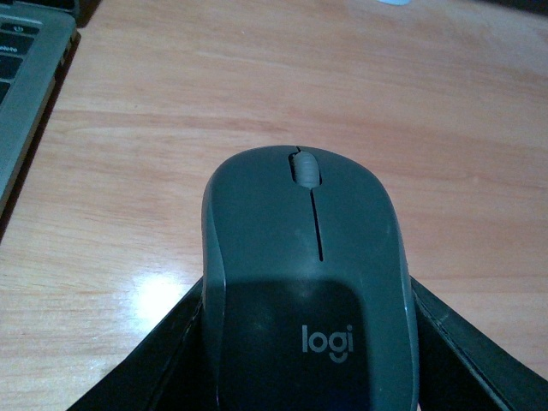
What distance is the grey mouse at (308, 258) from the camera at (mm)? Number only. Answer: 79
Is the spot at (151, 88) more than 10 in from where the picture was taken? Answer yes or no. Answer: no
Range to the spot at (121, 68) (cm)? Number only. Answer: 20.1
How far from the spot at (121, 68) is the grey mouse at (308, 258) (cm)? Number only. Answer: 18.4
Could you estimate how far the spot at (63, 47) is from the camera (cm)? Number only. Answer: 17.9
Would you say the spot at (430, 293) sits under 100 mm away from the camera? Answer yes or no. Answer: yes
